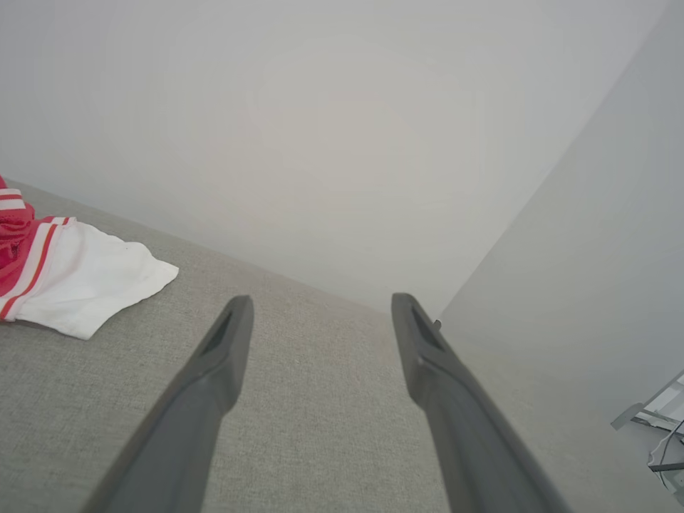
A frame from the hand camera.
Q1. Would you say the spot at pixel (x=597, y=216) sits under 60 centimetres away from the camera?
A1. no

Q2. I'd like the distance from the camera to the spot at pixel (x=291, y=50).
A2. 49.2 centimetres

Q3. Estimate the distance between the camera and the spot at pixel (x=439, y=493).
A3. 25.9 centimetres

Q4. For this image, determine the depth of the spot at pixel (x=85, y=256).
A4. 26.9 centimetres

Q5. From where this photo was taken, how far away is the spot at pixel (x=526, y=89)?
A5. 56.8 centimetres

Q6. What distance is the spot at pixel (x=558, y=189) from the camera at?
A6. 75.2 centimetres

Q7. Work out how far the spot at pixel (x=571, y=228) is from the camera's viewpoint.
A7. 80.3 centimetres

